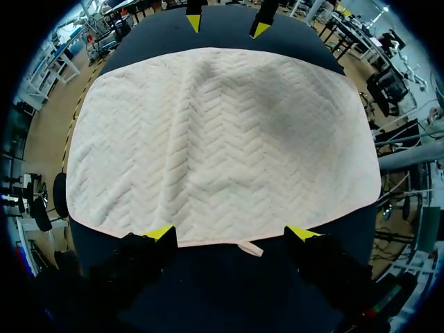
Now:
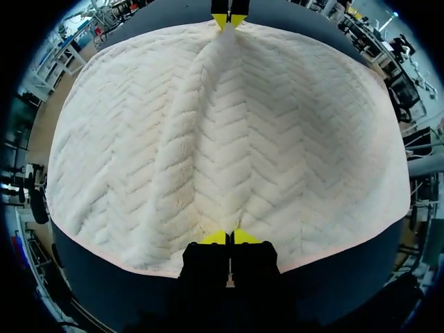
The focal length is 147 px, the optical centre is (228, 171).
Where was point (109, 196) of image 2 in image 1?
[133, 191]
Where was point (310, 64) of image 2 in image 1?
[280, 80]
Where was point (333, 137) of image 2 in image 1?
[294, 140]
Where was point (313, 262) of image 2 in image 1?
[283, 235]
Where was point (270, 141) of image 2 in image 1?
[242, 148]
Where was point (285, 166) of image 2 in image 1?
[253, 164]
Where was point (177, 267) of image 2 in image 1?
[182, 238]
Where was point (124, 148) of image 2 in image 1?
[142, 157]
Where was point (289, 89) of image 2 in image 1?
[258, 106]
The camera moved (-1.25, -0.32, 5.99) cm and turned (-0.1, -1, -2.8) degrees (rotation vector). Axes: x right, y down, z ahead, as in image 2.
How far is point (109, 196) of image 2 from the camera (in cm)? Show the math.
Same point in image 1: (133, 191)
Lens distortion: too large to triangulate
Depth ~ 10.1 cm
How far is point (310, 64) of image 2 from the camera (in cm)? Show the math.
Same point in image 1: (280, 80)
Lens distortion: too large to triangulate
Depth ~ 12.9 cm
